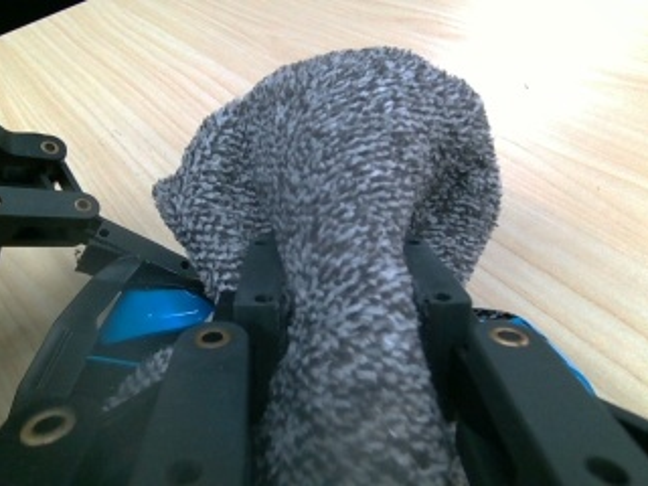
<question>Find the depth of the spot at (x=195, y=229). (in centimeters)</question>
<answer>approximately 8.9 centimeters</answer>
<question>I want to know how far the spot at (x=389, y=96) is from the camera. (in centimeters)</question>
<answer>approximately 8.4 centimeters</answer>
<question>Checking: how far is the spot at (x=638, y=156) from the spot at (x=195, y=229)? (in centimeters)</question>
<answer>approximately 19.2 centimeters</answer>
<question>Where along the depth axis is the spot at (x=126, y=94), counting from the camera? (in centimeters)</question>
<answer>approximately 25.4 centimeters</answer>
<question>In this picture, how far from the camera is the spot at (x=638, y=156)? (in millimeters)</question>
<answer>approximately 192 millimeters</answer>
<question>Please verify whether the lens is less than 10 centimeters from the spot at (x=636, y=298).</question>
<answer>no</answer>
